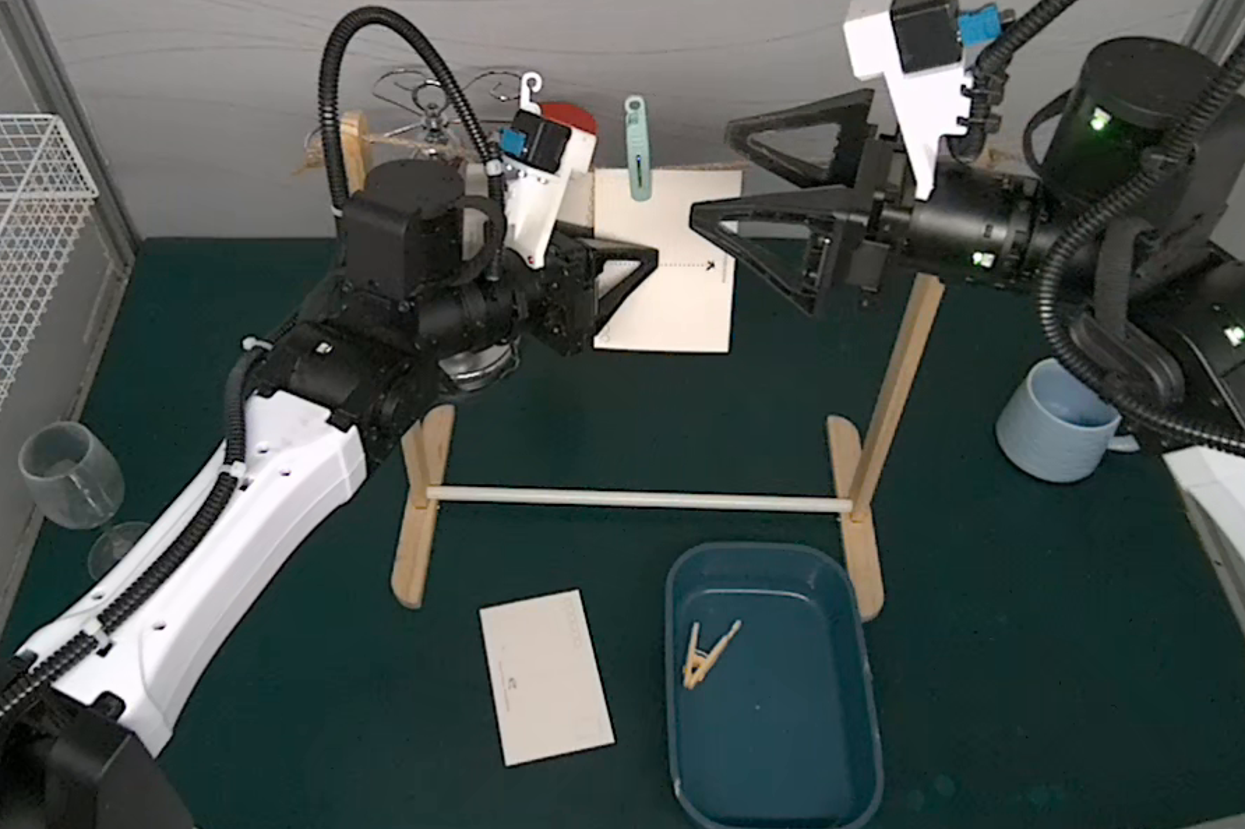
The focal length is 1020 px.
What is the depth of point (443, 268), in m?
0.588
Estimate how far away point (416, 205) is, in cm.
56.1
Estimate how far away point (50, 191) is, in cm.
75.3
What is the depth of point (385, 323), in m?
0.585
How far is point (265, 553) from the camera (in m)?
0.500
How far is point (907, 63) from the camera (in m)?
0.451
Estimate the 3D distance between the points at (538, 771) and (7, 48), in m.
0.854
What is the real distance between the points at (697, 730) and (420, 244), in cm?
51.6
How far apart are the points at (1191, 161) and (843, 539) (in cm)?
63.6
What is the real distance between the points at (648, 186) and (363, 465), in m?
0.276
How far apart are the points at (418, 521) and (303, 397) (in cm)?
47.0
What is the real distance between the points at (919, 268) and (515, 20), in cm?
52.6
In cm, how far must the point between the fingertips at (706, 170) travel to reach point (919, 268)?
11.9
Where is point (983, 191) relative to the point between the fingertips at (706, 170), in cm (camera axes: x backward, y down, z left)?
5.3, 1.9, -12.4
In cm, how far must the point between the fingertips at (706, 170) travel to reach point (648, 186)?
15.6
